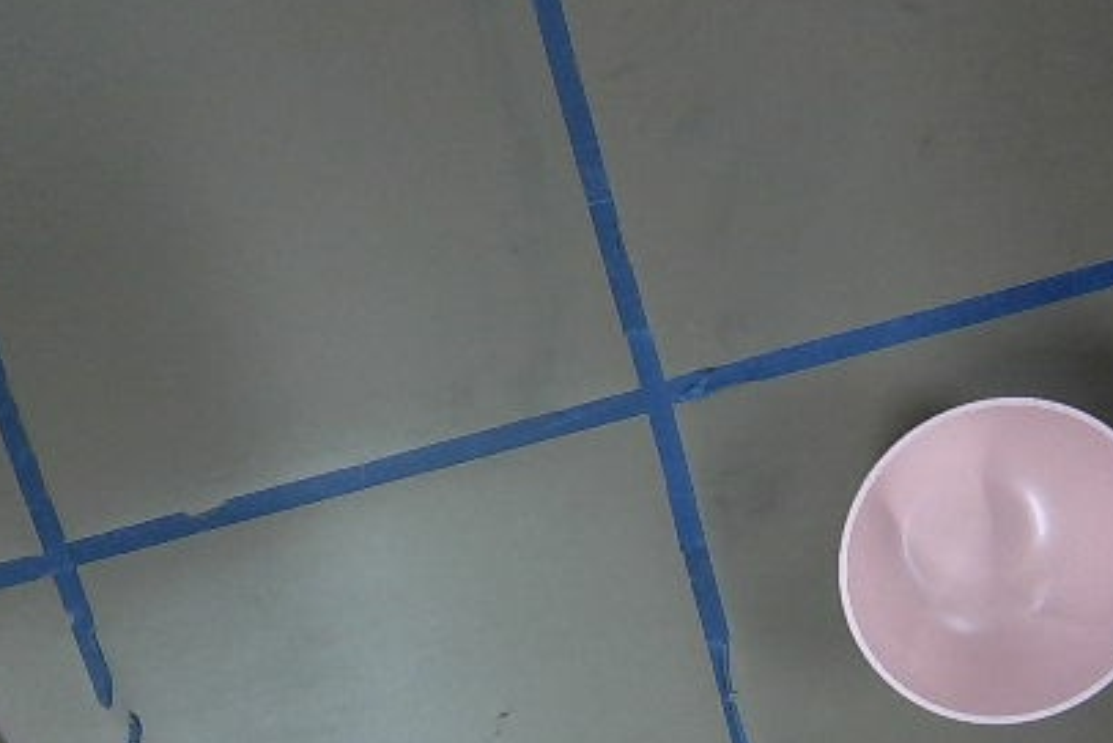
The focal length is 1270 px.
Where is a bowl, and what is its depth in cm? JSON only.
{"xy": [1004, 574], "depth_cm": 51.0}
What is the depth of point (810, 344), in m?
0.495
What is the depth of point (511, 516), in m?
0.505
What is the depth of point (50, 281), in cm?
48.3
